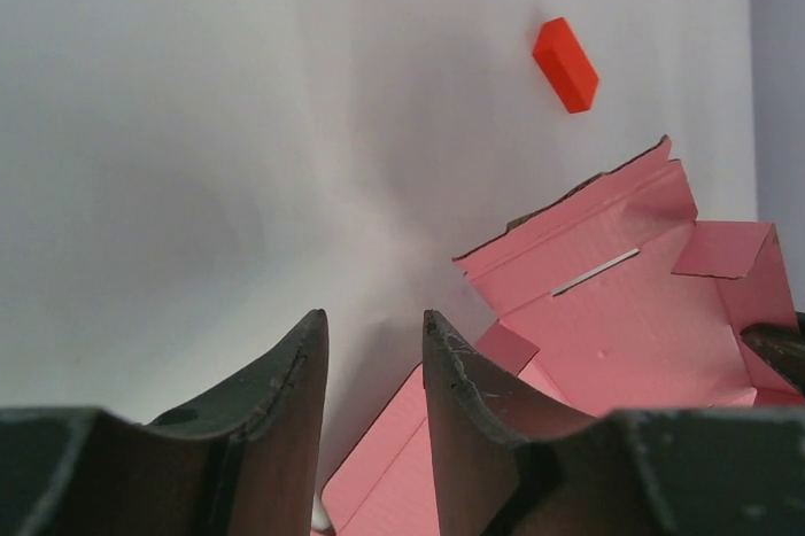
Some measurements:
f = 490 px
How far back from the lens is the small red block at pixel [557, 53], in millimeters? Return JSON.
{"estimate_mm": 266}

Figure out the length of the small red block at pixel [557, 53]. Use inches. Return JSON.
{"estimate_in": 2.2}

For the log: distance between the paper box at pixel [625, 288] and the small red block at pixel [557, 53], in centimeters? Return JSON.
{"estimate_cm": 14.6}

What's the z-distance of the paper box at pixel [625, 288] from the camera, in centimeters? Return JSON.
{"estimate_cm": 18.9}

